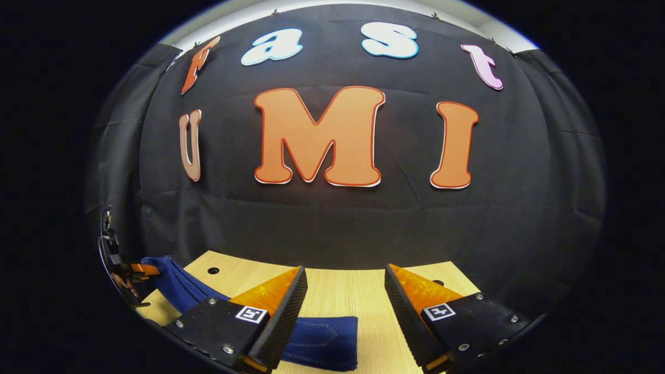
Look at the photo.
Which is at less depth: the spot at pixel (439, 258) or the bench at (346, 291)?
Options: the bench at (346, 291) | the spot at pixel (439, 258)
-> the bench at (346, 291)
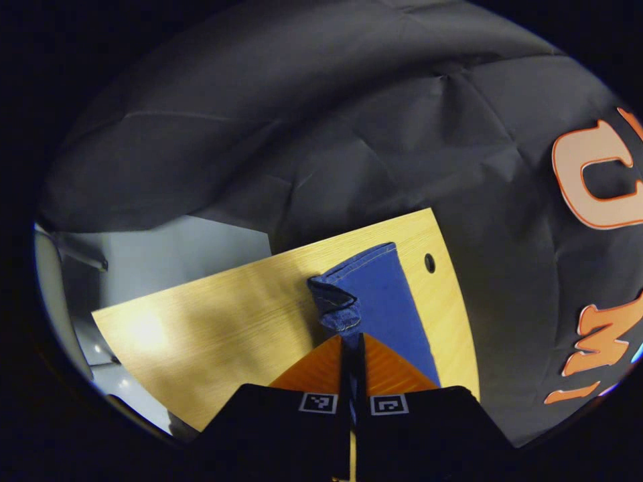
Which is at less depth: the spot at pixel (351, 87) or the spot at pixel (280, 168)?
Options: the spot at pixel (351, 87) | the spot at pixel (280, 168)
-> the spot at pixel (351, 87)
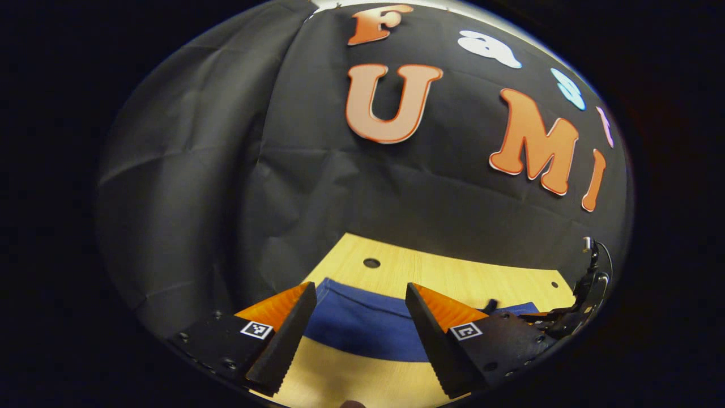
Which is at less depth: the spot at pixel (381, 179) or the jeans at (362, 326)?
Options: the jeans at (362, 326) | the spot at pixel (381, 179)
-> the jeans at (362, 326)
